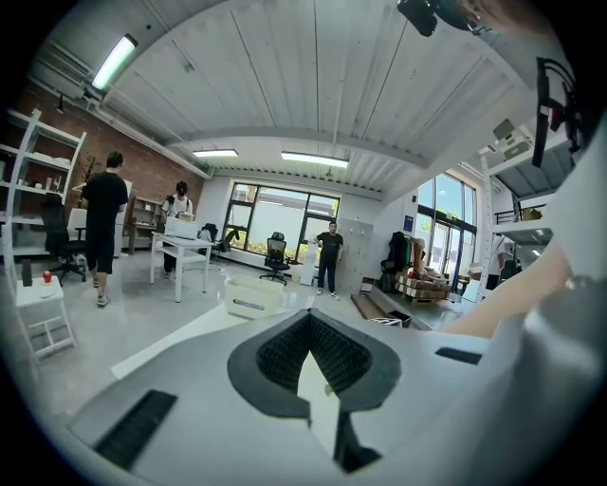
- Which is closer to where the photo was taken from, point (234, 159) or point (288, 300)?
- Between point (234, 159) and point (288, 300), the lens is nearest to point (288, 300).
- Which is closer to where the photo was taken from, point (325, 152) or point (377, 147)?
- Between point (325, 152) and point (377, 147), the lens is nearest to point (377, 147).
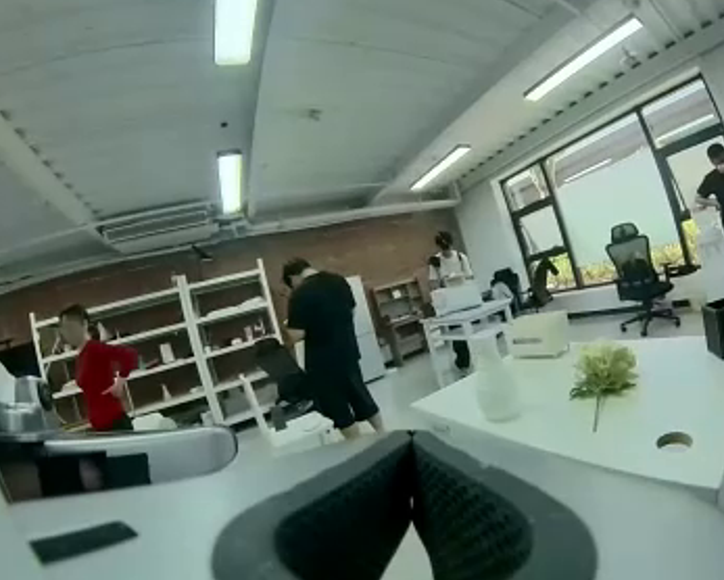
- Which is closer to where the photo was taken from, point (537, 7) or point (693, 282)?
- Between point (537, 7) and point (693, 282), the lens is nearest to point (537, 7).
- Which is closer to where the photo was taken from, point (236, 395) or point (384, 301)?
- Between point (236, 395) and point (384, 301), the lens is nearest to point (236, 395).
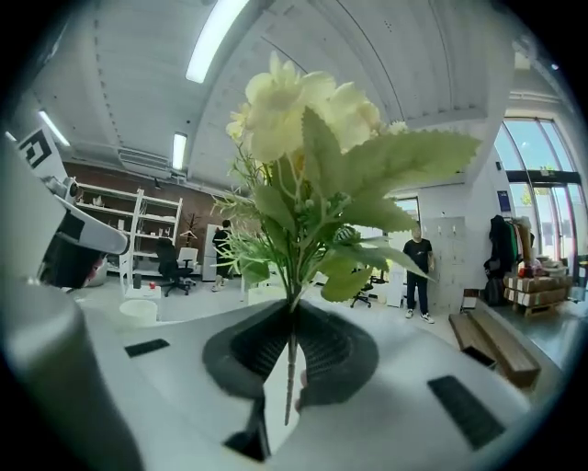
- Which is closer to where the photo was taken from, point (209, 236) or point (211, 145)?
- Between point (209, 236) and point (211, 145), the lens is nearest to point (211, 145).
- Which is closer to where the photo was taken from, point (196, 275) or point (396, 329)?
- Between point (196, 275) and point (396, 329), the lens is nearest to point (396, 329).
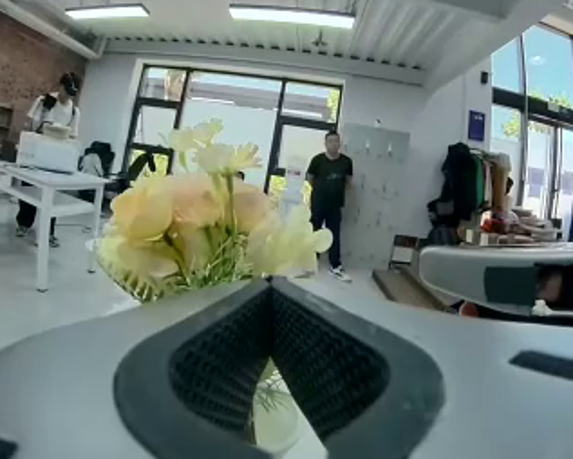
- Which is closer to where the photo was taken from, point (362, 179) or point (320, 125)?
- Between point (362, 179) and point (320, 125), the lens is nearest to point (362, 179).
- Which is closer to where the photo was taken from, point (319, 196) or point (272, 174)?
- Between point (319, 196) and point (272, 174), the lens is nearest to point (319, 196).
